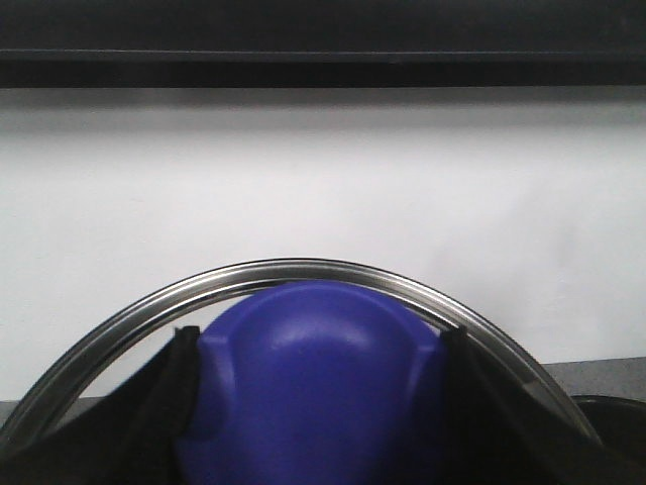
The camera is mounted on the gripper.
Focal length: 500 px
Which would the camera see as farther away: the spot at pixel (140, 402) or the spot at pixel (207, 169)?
The spot at pixel (207, 169).
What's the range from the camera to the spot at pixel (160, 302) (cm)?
17.2 cm.
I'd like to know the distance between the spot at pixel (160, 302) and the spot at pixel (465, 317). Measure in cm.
10.9 cm.
